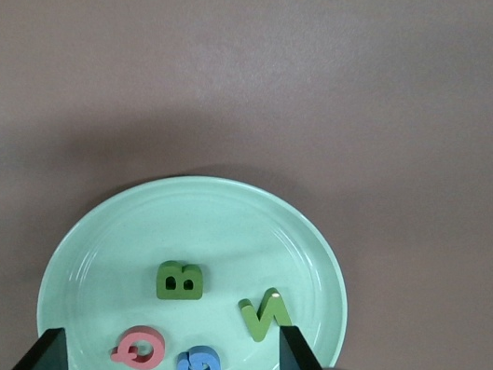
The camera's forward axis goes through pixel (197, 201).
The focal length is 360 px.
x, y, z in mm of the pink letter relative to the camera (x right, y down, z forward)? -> (-50, 106, 251)
